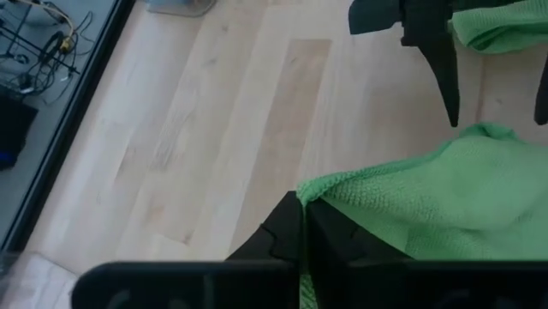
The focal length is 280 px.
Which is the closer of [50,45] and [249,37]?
[249,37]

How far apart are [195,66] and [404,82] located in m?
0.253

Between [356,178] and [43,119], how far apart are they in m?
2.428

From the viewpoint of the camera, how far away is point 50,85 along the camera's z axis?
6.464ft

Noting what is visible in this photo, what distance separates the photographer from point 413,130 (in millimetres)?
244

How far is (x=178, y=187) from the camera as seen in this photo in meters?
0.314

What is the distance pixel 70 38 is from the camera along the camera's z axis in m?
2.048

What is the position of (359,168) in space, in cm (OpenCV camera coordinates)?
(7.5, 1.1, 25.2)

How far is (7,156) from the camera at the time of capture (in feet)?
5.982

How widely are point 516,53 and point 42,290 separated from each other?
0.563m

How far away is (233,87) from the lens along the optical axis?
12.96 inches

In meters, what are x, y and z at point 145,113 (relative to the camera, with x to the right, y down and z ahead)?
(-0.174, -0.057, 0.368)

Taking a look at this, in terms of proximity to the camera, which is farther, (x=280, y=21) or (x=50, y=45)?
(x=50, y=45)

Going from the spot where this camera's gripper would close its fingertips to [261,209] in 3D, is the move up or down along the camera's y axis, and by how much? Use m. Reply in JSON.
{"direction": "down", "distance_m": 0.033}

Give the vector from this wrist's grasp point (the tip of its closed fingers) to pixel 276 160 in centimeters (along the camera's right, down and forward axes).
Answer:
(-0.9, -1.5, 17.2)

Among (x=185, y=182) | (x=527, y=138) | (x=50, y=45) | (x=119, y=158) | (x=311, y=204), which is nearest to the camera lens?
(x=311, y=204)

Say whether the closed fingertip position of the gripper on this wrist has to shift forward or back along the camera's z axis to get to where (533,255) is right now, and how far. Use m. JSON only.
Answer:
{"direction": "forward", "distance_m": 0.062}

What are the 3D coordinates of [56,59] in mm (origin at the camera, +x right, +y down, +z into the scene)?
(-1639, -721, 2038)

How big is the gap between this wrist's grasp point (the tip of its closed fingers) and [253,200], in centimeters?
17.3

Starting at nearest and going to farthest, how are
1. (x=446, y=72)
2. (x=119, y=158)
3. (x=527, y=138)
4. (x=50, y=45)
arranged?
(x=446, y=72)
(x=527, y=138)
(x=119, y=158)
(x=50, y=45)

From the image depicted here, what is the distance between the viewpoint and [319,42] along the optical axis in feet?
1.003

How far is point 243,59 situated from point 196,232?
20.7 cm

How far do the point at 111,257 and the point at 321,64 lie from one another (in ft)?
1.058

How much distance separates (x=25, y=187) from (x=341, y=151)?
0.435m

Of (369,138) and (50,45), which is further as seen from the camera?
(50,45)

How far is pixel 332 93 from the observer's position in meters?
0.282

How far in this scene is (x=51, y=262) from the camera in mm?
347
